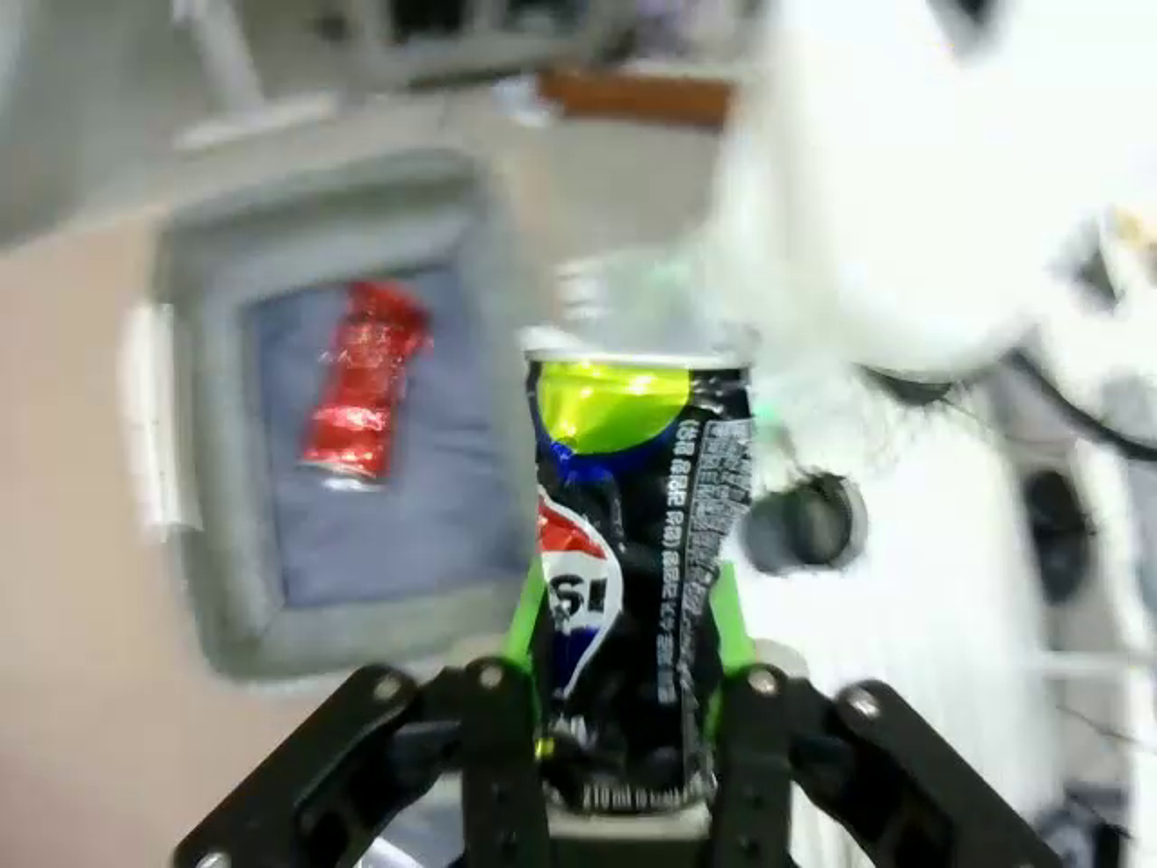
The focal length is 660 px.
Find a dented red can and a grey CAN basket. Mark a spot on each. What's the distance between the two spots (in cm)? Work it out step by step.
Dented red can: pixel (362, 380), depth ≈ 38.2 cm
Grey CAN basket: pixel (217, 543), depth ≈ 35.2 cm
Gap across the image ≈ 13.1 cm
Depth gap = 38.2 − 35.2 = 3.0 cm
Distance = √(gap across the image² + depth gap²) = √(13.1² + 3.0²) = 13.4 cm
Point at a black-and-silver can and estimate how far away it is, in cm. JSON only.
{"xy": [633, 543], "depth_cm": 12.4}
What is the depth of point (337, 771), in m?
0.088
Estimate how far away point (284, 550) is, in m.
0.386
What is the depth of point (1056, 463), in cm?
59.8
